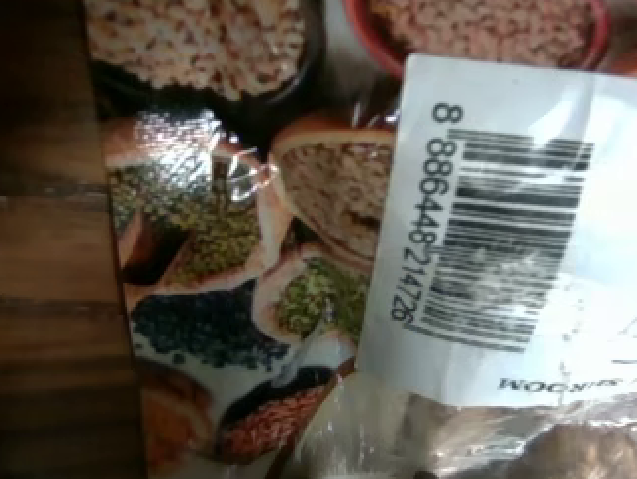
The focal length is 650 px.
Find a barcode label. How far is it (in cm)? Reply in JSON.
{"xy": [517, 185], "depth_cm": 6.6}
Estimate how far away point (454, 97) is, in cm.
6.2
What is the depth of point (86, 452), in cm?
7.4
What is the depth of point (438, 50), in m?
0.060
